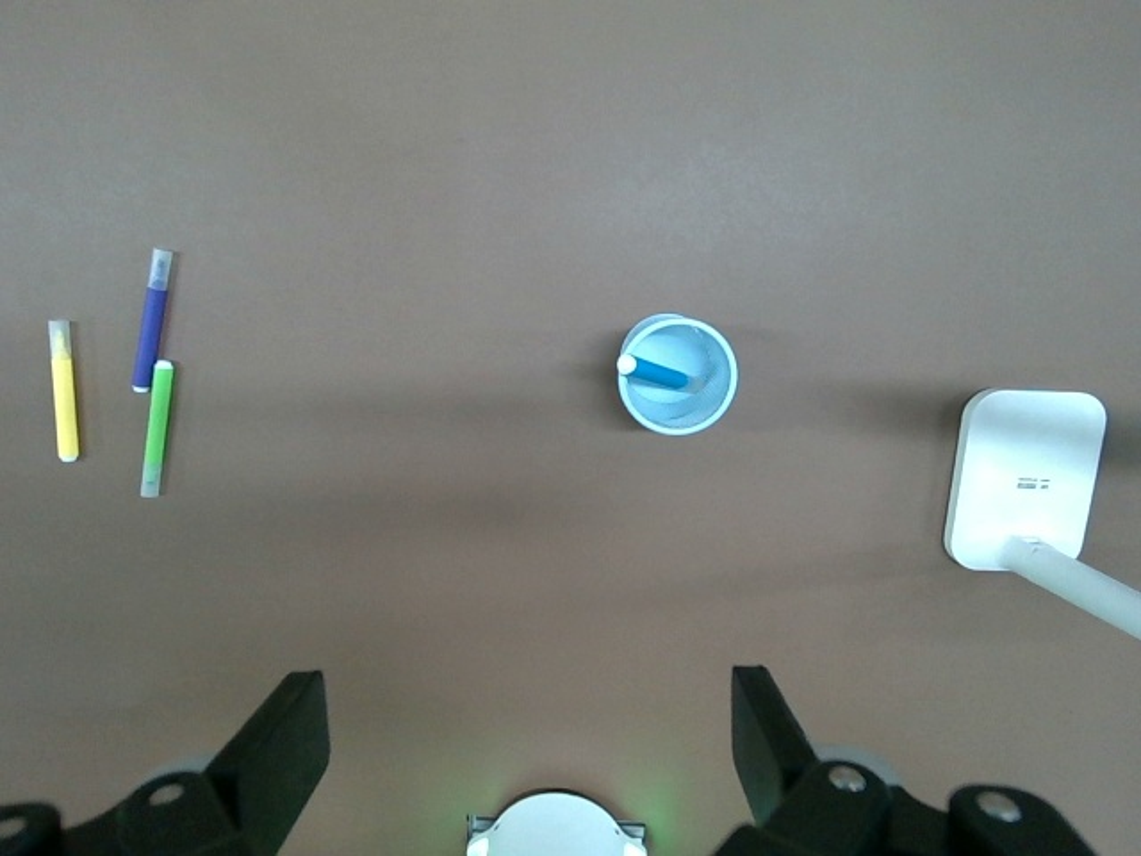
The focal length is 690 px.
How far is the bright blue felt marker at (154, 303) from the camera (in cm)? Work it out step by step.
Real size ≈ 12.9 cm
Edges: (141, 392), (163, 251)
Size in the image = √((163 − 141)² + (392 − 251)²) = 143 px
Distance = focal length × real size ÷ size in the image = 690 × 12.9 ÷ 143 = 62.2 cm
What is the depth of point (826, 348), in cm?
61.0
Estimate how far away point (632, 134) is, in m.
0.580
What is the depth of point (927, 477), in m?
0.630
